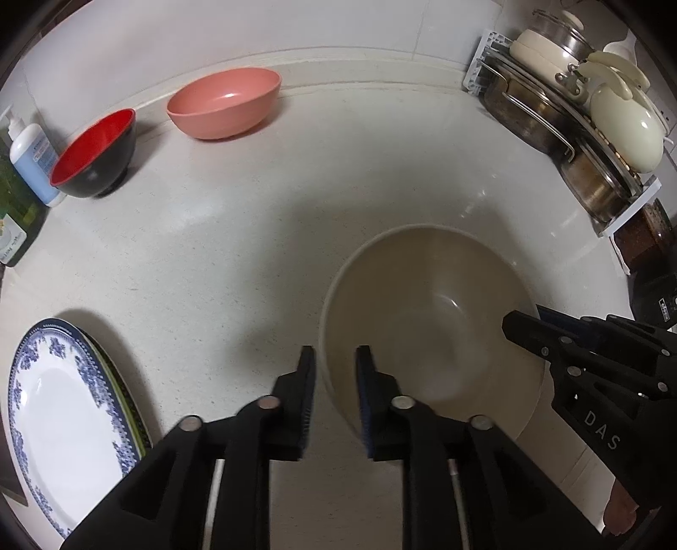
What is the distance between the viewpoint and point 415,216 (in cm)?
20.7

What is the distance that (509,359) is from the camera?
0.131 m

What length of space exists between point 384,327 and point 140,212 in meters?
0.234

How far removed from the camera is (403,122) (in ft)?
0.900

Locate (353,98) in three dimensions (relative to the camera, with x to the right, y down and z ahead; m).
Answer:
(0.024, -0.261, 0.290)

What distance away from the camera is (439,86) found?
1.187 ft

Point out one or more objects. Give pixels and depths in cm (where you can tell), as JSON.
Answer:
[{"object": "white counter", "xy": [254, 237], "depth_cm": 18.3}, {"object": "large beige bowl", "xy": [423, 305], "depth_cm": 16.2}, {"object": "pink bowl", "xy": [224, 102], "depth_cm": 23.7}, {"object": "blue-patterned white plate", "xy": [64, 423]}, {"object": "red-and-black bowl", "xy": [95, 157]}]

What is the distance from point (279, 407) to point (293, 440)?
1.2cm

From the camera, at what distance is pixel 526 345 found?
0.364ft

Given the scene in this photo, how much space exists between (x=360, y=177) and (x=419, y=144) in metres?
0.105

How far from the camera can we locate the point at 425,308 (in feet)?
0.533

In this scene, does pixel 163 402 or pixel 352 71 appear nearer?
pixel 163 402

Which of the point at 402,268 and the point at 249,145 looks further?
the point at 249,145

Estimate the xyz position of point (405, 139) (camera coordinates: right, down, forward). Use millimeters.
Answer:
(79, -169, 256)

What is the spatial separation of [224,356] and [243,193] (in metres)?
0.133

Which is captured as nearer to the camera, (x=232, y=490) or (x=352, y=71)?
(x=232, y=490)

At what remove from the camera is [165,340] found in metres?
0.146

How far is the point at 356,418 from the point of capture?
99 mm
